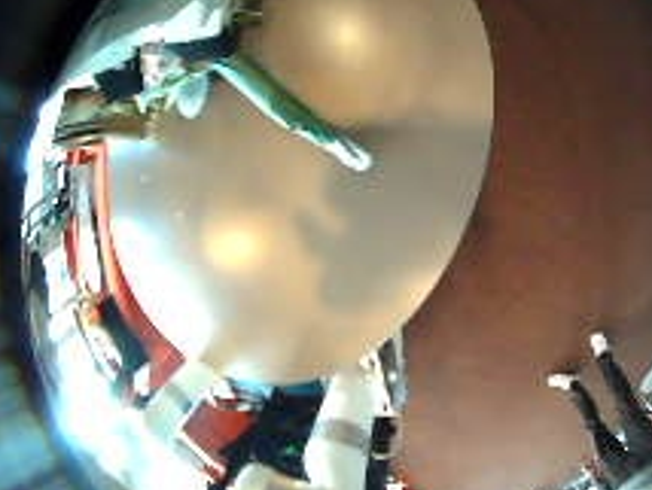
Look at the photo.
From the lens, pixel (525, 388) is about 94 centimetres away.
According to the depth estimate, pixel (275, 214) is 31 centimetres from the camera.
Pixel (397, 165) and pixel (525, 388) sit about 171 centimetres from each other.
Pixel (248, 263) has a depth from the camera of 34 centimetres.
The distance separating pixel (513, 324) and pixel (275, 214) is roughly 127 centimetres.
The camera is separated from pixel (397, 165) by 23 centimetres.
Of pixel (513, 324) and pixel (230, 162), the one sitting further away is pixel (513, 324).
